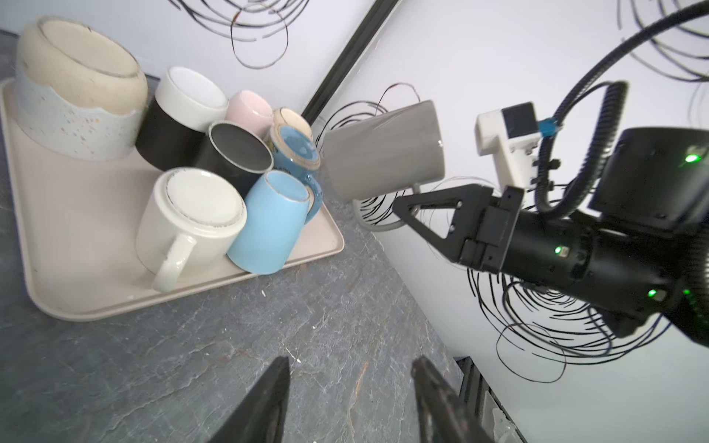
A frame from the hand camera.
Splitting the image down the middle and listing items per half, on which half's list, right or left, does the beige tray at x=79, y=202 appear? -> left
Does the left side of the frame lie nearer to the beige tray at x=79, y=202 than the right side does? -> yes
